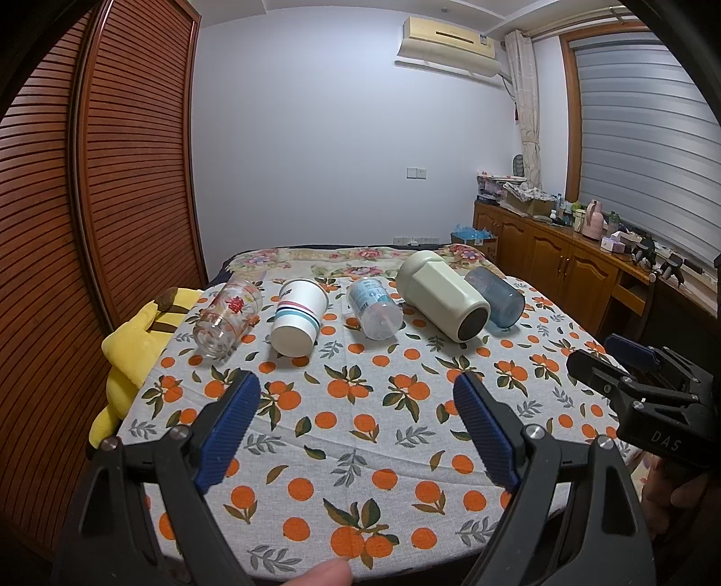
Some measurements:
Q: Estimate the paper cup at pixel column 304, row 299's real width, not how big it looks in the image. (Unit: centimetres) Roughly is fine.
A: 6 centimeters.
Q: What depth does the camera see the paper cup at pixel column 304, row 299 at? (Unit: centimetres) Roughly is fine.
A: 33 centimeters.
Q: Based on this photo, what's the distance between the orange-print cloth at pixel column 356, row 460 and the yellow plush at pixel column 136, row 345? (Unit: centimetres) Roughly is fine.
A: 48 centimeters.
